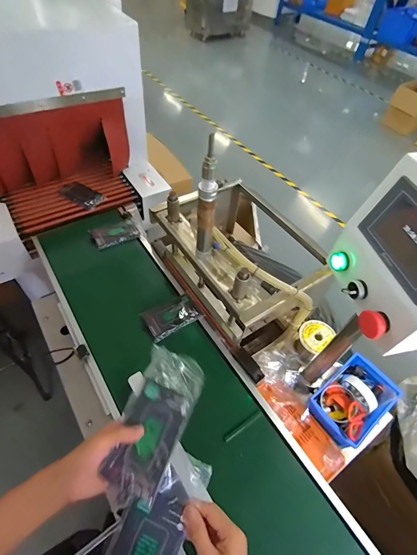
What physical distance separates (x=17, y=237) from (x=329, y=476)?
3.461 feet

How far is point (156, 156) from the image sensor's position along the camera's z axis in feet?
6.87

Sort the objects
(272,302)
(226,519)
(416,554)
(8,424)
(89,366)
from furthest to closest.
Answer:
(8,424) → (416,554) → (89,366) → (272,302) → (226,519)

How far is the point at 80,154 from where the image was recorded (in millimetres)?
1033

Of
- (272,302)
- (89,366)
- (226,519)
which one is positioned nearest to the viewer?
(226,519)

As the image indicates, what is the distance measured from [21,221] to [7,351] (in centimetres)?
70.3

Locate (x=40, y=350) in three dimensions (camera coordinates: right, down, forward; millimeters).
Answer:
(-751, 325, 1324)

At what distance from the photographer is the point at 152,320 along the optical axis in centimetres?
75.1

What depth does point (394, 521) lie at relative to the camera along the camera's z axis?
1016mm

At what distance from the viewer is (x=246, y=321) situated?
569 millimetres

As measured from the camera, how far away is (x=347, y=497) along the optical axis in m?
1.12

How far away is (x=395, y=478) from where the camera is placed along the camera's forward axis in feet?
3.45

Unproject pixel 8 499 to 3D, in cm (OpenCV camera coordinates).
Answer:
(-24.2, 26.8, 35.8)

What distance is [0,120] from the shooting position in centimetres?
84.1

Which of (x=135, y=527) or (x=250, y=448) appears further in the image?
(x=250, y=448)

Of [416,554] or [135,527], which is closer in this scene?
[135,527]

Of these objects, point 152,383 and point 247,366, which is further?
point 247,366

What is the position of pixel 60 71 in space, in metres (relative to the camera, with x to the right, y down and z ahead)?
(-0.459, -0.643, 0.924)

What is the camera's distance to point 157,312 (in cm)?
77.1

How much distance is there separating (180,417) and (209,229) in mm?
347

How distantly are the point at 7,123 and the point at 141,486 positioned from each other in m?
0.99

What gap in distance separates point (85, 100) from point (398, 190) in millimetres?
934
